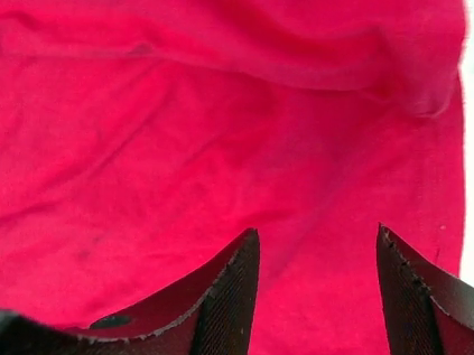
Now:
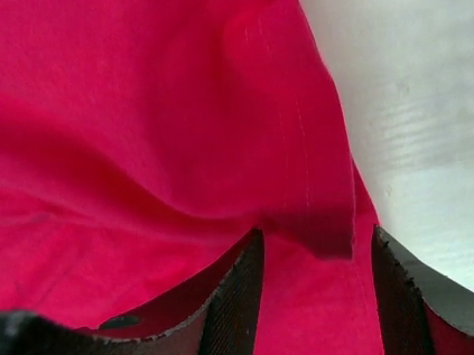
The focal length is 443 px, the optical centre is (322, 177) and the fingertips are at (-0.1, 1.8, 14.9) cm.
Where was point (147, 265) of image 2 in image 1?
[228, 122]
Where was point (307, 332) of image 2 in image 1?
[369, 217]
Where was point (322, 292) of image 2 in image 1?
[392, 173]
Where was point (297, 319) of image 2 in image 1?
[363, 201]
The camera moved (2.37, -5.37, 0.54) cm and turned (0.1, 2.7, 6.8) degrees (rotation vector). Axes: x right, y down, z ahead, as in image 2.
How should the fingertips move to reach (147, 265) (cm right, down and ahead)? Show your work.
In image 1: (228, 122)
Lens distortion: small
Without the rotation = (228, 122) rotated by (-0.1, -2.7, -6.8) degrees = (200, 135)
Shift in y = 135 - 265 = -130 px
Pixels from centre = 135 - 177 = -42 px
Depth = (focal length * move down - pixels from centre * move ahead) / shift = (443 * (-5.37) - (-42) * 0.54) / (-130) = (-2378.91 - (-22.68)) / (-130) = -2356.23 / (-130) = 18.1 cm
Right of the camera = (x - centre x) * depth / focal length = (147 - 322) * 18.1 / 443 = -7.2 cm
Down from the camera = (y - centre y) * depth / focal length = (265 - 177) * 18.1 / 443 = 3.6 cm
Offset = (right, down, depth) - fingertips = (-7.2, 3.6, 18.1) - (-0.1, 1.8, 14.9) = (-7.1, 1.8, 3.2) cm
Would closing now pinch that exact spot? no
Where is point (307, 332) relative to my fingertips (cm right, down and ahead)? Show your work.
In image 1: (369, 217)
Lens distortion: small
Without the rotation = (369, 217) rotated by (-0.1, -2.7, -6.8) degrees = (352, 213)
Shift in y = 213 - 332 = -119 px
Pixels from centre = 213 - 177 = 36 px
Depth = (focal length * move down - pixels from centre * move ahead) / shift = (443 * (-5.37) - 36 * 0.54) / (-119) = (-2378.91 - 19.44) / (-119) = -2398.35 / (-119) = 20.2 cm
Right of the camera = (x - centre x) * depth / focal length = (307 - 322) * 20.2 / 443 = -0.7 cm
Down from the camera = (y - centre y) * depth / focal length = (332 - 177) * 20.2 / 443 = 7.1 cm
Offset = (right, down, depth) - fingertips = (-0.7, 7.1, 20.2) - (-0.1, 1.8, 14.9) = (-0.6, 5.3, 5.3) cm
Would closing now pinch that exact spot? no
